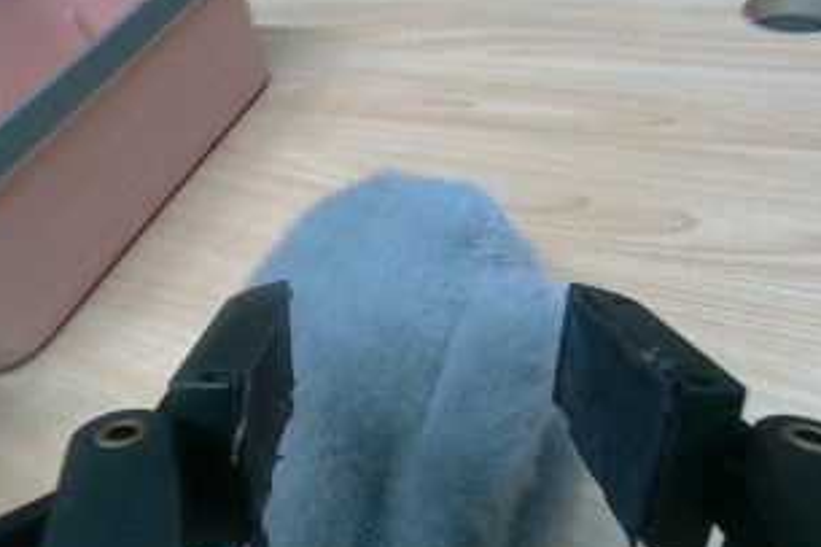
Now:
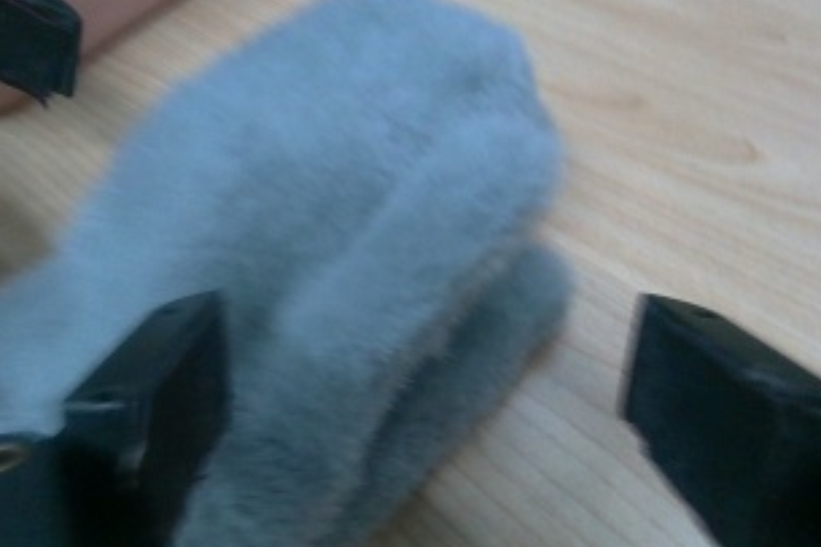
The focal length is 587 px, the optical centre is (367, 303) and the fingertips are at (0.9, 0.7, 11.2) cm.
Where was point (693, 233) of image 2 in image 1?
[670, 299]
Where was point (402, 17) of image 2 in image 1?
[394, 205]
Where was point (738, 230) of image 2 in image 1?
[705, 287]
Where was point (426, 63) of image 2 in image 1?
[426, 238]
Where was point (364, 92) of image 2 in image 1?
[388, 279]
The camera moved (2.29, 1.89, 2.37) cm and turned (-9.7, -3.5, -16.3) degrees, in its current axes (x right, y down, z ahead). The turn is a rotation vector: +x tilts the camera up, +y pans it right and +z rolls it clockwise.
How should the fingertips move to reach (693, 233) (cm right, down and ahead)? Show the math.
In image 1: (670, 299)
Lens distortion: small
Without the rotation = (670, 299) rotated by (9.7, 3.5, 16.3) degrees = (720, 293)
Disparity in y = 293 - 233 = 60 px
Pixels from centre = 293 - 303 = -10 px
Depth = (focal length × move down - pixels from centre × move ahead) / disparity = (587 × 1.89 - (-10) × 2.37) / 60 = (1109.43 - (-23.7)) / 60 = 1133.13 / 60 = 18.9 cm
Right of the camera = (x - centre x) × depth / focal length = (693 - 367) × 18.9 / 587 = 10.5 cm
Down from the camera = (y - centre y) × depth / focal length = (233 - 303) × 18.9 / 587 = -2.3 cm
From the fingertips = (right, down, depth) - fingertips = (10.5, -2.3, 18.9) - (0.9, 0.7, 11.2) = (9.6, -3.0, 7.7) cm
Between the fingers? no
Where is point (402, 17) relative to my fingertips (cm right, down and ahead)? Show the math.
In image 1: (394, 205)
Lens distortion: small
Without the rotation = (394, 205) rotated by (9.7, 3.5, 16.3) degrees = (474, 117)
Disparity in y = 117 - 17 = 100 px
Pixels from centre = 117 - 303 = -186 px
Depth = (focal length × move down - pixels from centre × move ahead) / disparity = (587 × 1.89 - (-186) × 2.37) / 100 = (1109.43 - (-440.82)) / 100 = 1550.25 / 100 = 15.5 cm
Right of the camera = (x - centre x) × depth / focal length = (402 - 367) × 15.5 / 587 = 0.9 cm
Down from the camera = (y - centre y) × depth / focal length = (17 - 303) × 15.5 / 587 = -7.6 cm
From the fingertips = (right, down, depth) - fingertips = (0.9, -7.6, 15.5) - (0.9, 0.7, 11.2) = (0.0, -8.3, 4.3) cm
Between the fingers? no
